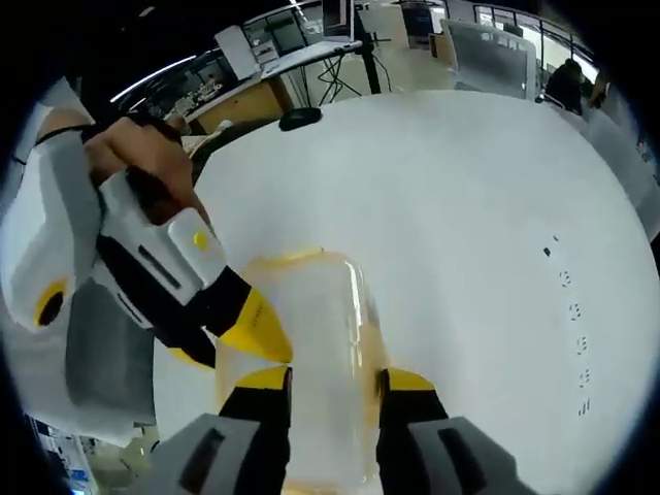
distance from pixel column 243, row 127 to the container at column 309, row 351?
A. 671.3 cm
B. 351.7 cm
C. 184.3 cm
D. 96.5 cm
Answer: D
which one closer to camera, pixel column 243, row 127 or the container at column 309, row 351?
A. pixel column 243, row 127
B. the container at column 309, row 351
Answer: B
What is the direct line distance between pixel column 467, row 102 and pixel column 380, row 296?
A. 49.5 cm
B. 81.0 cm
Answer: A
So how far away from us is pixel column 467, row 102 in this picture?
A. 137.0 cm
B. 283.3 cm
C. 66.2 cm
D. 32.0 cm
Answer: D
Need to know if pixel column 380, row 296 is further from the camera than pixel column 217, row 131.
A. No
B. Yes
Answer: A
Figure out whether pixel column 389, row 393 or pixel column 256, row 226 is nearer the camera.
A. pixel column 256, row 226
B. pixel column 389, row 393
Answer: B
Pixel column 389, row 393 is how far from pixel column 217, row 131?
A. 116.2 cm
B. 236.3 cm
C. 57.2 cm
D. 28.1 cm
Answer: A
